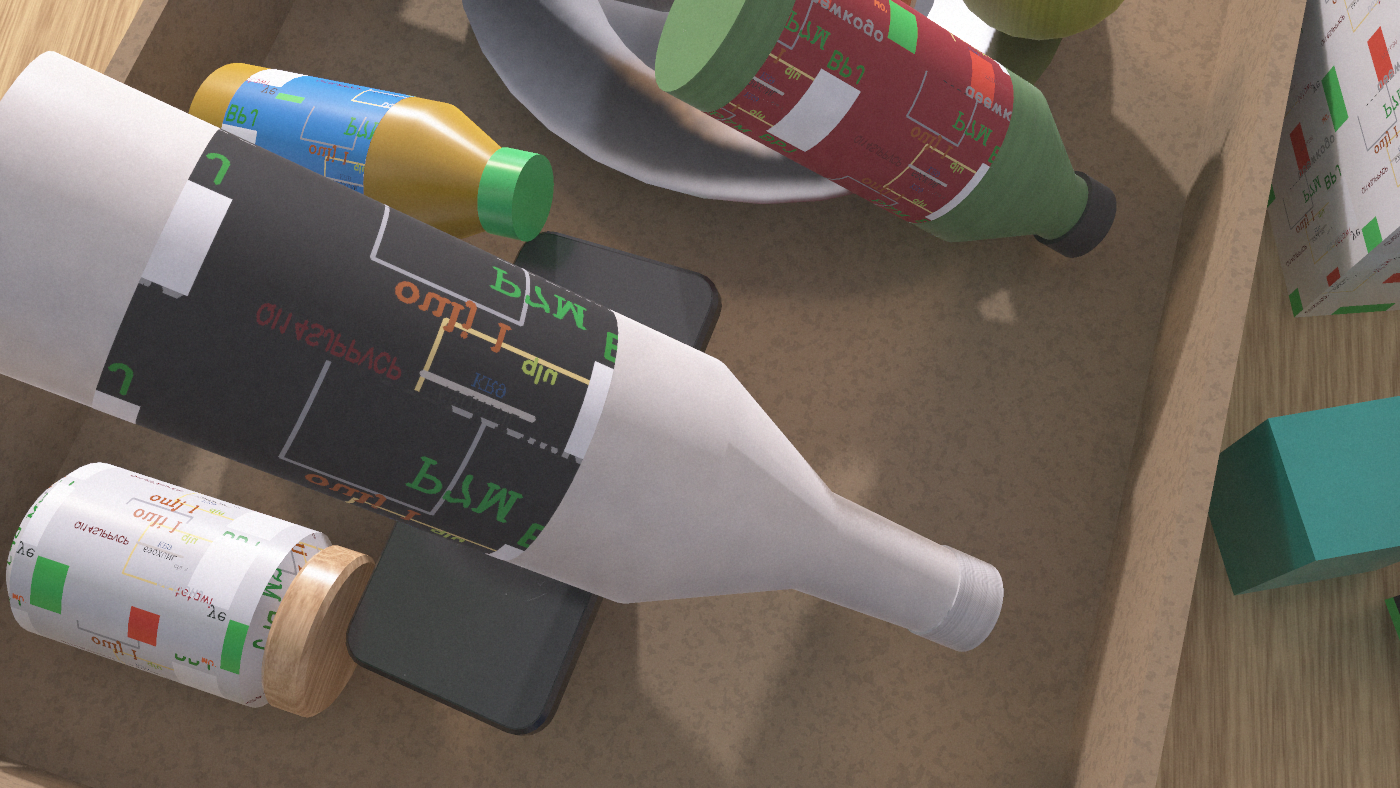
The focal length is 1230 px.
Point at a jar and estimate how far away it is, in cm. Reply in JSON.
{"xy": [188, 588], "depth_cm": 38.9}
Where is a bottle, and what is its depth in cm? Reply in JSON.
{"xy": [385, 148], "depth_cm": 40.9}
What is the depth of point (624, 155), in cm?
48.2
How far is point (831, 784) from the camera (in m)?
0.425
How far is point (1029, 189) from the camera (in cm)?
42.3
